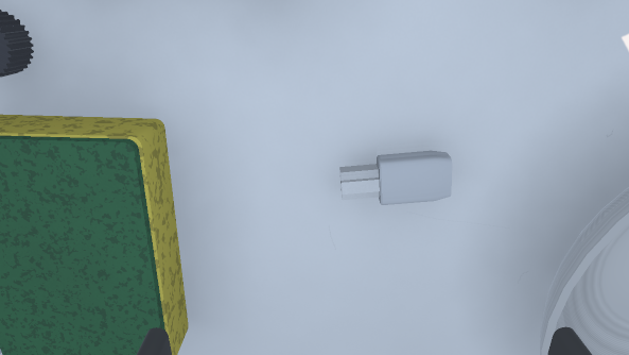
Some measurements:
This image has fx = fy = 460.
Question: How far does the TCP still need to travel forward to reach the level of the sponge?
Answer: about 2.1 in

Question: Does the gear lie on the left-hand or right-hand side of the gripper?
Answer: left

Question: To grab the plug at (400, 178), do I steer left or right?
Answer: right

